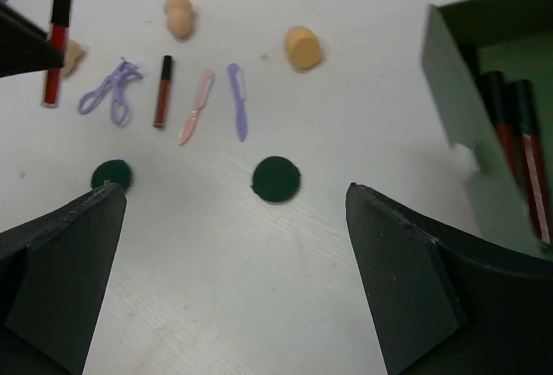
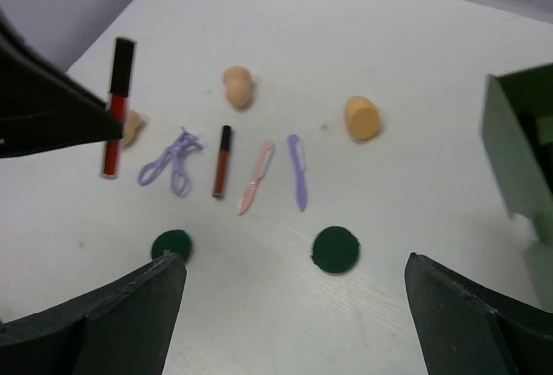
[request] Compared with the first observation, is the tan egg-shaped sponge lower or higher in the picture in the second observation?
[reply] lower
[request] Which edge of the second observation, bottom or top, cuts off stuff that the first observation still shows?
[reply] bottom
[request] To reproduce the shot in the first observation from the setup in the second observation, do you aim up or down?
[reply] down
